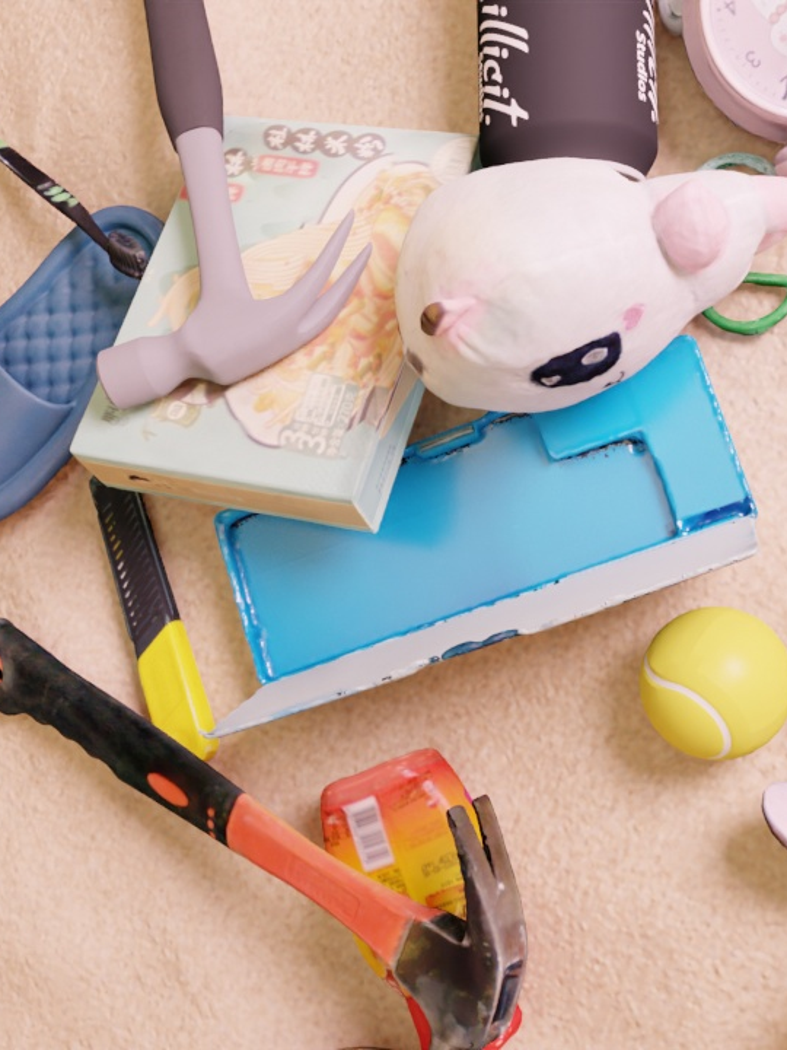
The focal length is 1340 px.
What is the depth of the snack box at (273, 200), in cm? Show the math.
Edge pixels: (297, 121), (218, 508)
True size across the line of sight ≈ 18.4 cm
Apparent size = √((297 − 218)² + (508 − 121)²) = 395 px
Distance from the camera = focal length × true size ÷ apparent size = 1340 × 18.4 ÷ 395 = 62.4 cm
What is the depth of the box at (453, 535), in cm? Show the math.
Edge pixels: (241, 623), (732, 439)
True size across the line of sight ≈ 22.8 cm
Apparent size = √((732 − 241)² + (623 − 439)²) = 524 px
Distance from the camera = focal length × true size ÷ apparent size = 1340 × 22.8 ÷ 524 = 58.3 cm
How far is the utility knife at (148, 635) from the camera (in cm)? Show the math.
Edge pixels: (110, 487), (191, 752)
True size across the line of sight ≈ 13.9 cm
Apparent size = √((191 − 110)² + (752 − 487)²) = 277 px
Distance from the camera = focal length × true size ÷ apparent size = 1340 × 13.9 ÷ 277 = 67.2 cm
